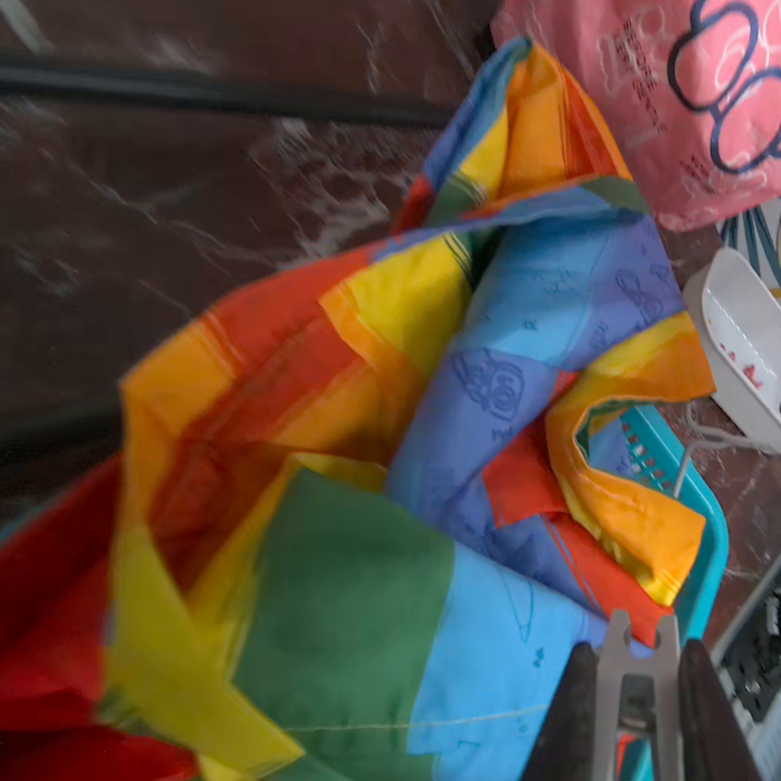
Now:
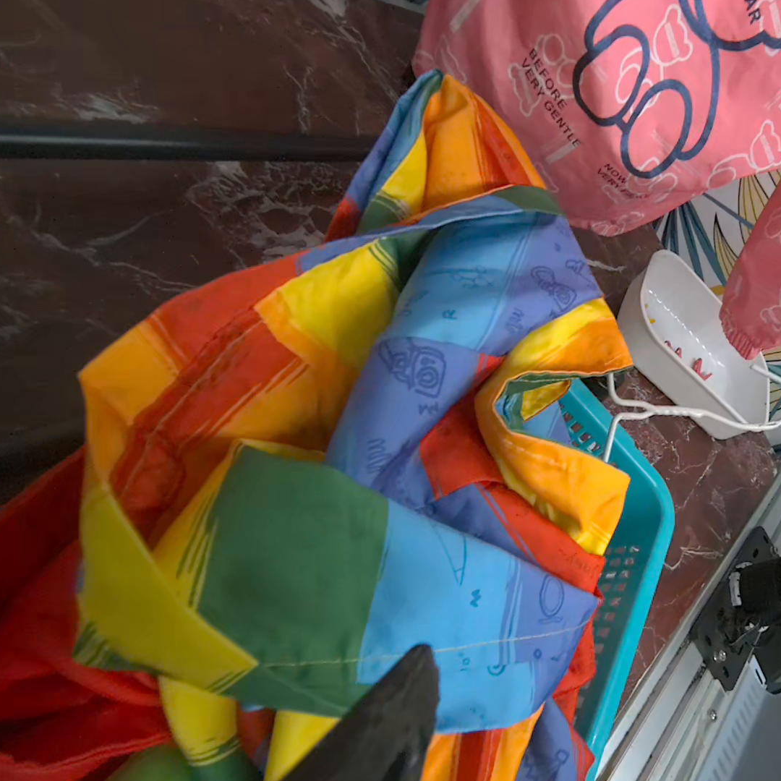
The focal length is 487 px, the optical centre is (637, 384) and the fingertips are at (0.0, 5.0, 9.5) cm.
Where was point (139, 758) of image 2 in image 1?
out of view
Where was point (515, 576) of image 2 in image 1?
[582, 632]
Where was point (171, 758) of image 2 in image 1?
out of view
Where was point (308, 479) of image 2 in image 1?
[368, 514]
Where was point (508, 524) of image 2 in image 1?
[574, 565]
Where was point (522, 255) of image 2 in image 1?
[606, 257]
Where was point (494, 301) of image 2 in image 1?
[579, 312]
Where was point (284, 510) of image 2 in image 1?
[339, 550]
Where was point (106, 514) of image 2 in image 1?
[139, 561]
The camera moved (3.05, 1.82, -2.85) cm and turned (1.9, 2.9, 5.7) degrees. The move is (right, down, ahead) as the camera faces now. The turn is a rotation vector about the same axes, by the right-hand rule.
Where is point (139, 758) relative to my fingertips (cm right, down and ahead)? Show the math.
Match in image 1: out of view, so can't triangulate
Depth by eye ≈ 18.0 cm
Right of the camera ≈ -18.5 cm
Down from the camera ≈ 13.0 cm
Offset = (right, down, depth) - fingertips = (-18.5, 13.0, 18.0) - (0.0, 5.0, 9.5) = (-18.5, 8.0, 8.5) cm
Is that point where the fingertips would close? no
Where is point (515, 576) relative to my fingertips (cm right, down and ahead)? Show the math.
Match in image 1: (582, 632)
Lens distortion: small
Without the rotation = (582, 632) rotated by (-1.9, -2.9, -5.7) degrees = (582, 660)
Shift in y = 660 - 576 = 84 px
Pixels from centre = 660 - 384 = 276 px
Depth = (focal length · move down - pixels from centre · move ahead) / shift = (487 · 1.82 - 276 · (-2.85)) / 84 = (886.34 - (-786.6)) / 84 = 1672.94 / 84 = 19.9 cm
Right of the camera ≈ -5.0 cm
Down from the camera ≈ 7.4 cm
Offset = (right, down, depth) - fingertips = (-5.0, 7.4, 19.9) - (0.0, 5.0, 9.5) = (-5.0, 2.4, 10.4) cm
Is that point where the fingertips would close? no
